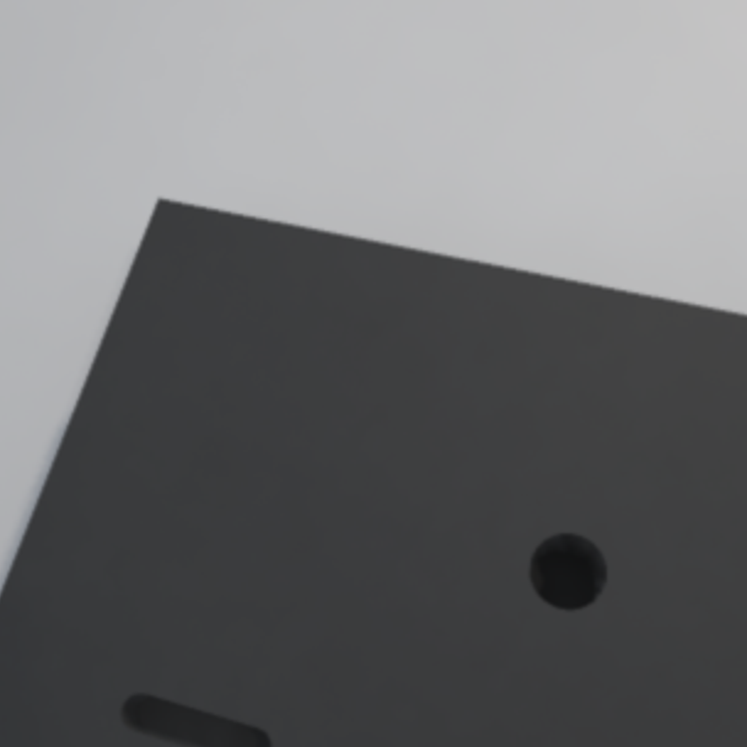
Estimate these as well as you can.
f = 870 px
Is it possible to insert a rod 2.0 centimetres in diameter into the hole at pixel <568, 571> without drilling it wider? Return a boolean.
false

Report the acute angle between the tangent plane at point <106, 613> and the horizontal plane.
0 degrees

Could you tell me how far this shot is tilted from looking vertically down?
23 degrees

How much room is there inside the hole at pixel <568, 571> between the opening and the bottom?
1.8 centimetres

